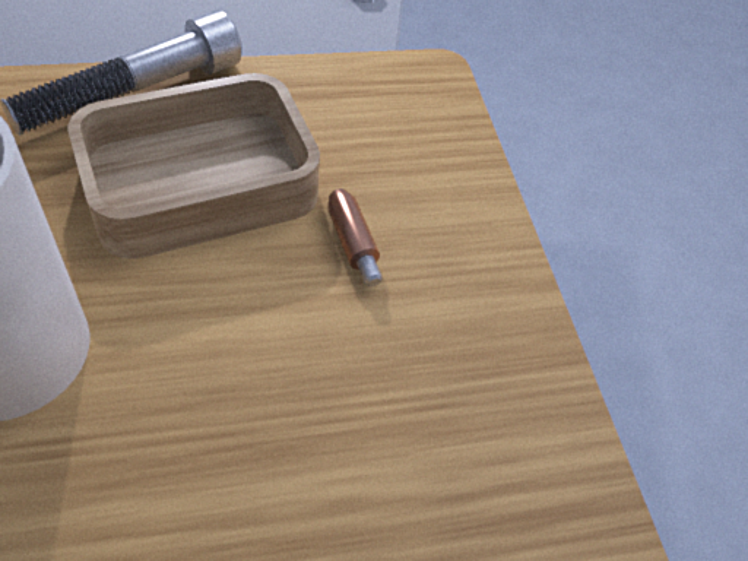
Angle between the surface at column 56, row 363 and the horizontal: 90°
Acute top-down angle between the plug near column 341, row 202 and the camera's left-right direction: 71°
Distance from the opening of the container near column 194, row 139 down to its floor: 0.9 inches
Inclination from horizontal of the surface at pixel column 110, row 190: 0°
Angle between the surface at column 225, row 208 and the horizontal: 90°
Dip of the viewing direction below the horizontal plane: 53°
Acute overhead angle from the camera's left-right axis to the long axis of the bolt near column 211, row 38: 39°
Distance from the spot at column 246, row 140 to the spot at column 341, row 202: 2.8 inches
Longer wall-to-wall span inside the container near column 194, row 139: 3.8 inches
